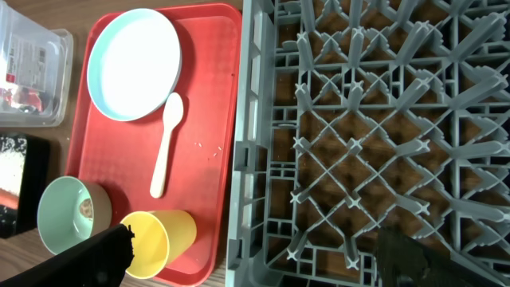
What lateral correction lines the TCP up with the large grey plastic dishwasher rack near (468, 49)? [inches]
8.4 in to the right
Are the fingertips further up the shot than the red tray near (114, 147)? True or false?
false
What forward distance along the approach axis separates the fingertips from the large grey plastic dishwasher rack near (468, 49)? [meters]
0.201 m
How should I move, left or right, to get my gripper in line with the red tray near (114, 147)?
left
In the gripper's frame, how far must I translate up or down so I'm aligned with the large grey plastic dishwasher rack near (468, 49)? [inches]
2.0 in up
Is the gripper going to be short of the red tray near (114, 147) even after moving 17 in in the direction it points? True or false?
false
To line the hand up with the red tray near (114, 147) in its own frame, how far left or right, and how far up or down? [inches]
9.1 in to the left, 4.5 in down
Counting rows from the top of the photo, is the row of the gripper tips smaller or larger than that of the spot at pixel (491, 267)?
smaller
